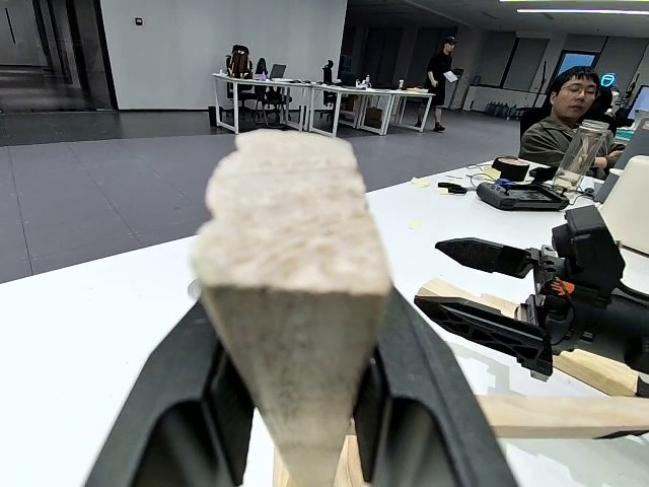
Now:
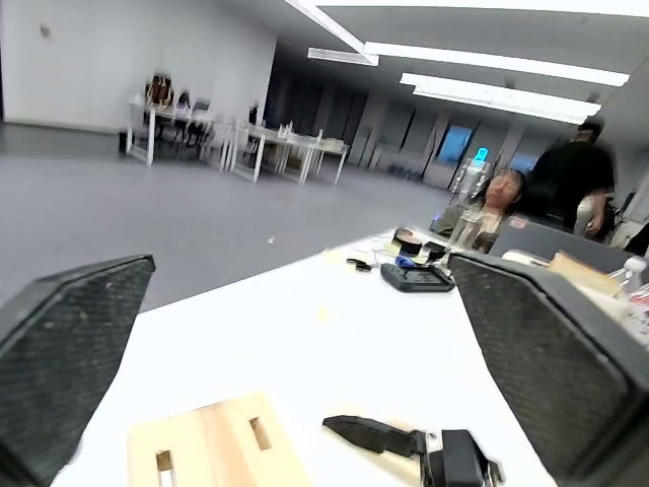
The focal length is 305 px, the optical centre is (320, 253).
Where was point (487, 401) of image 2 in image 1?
hidden
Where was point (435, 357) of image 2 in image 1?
hidden
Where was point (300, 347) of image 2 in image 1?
[398, 246]
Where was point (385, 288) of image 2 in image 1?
[483, 208]
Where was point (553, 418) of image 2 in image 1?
on the gripper
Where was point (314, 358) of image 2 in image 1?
[412, 254]
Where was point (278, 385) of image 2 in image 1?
hidden
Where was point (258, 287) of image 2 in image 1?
hidden
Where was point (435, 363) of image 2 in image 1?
hidden
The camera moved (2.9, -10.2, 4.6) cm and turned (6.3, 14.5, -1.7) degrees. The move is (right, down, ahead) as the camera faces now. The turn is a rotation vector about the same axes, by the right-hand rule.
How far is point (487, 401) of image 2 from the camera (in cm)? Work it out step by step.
Match in image 1: hidden, so can't triangulate
Depth ≈ 46.8 cm
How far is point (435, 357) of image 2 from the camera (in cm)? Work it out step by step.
Match in image 1: hidden, so can't triangulate
Depth ≈ 54.4 cm
